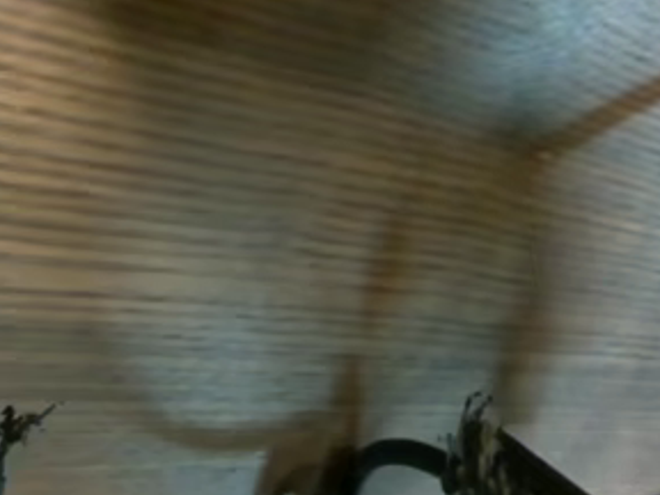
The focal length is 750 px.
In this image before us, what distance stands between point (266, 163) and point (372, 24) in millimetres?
28

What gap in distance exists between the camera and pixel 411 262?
149mm

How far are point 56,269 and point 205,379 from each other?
0.04m

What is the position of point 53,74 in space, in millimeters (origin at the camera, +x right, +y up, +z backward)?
(-38, 24, -96)

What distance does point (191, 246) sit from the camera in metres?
0.12

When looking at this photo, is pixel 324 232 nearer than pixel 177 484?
Yes

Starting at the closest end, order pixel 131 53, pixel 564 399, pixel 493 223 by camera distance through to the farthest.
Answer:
pixel 131 53 < pixel 493 223 < pixel 564 399

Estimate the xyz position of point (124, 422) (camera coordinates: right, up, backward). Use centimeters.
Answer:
(-3.9, -3.3, -13.9)

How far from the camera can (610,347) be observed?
200 mm

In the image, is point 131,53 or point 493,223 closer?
point 131,53

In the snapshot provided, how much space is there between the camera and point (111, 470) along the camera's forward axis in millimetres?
144

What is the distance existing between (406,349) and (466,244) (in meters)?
0.03

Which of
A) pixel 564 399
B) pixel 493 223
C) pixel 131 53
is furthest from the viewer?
pixel 564 399

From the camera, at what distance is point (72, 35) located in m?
0.09

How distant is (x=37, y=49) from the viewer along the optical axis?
9.3 centimetres

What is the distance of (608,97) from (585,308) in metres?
0.06

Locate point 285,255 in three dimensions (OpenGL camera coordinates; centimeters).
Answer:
(-0.8, -0.1, -13.3)

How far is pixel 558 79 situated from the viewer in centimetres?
13.9

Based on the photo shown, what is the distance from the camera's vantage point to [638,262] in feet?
0.60

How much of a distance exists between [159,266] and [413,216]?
0.161 ft

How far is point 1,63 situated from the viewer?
0.302 ft

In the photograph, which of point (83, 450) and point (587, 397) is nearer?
point (83, 450)

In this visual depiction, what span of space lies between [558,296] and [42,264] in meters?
0.12
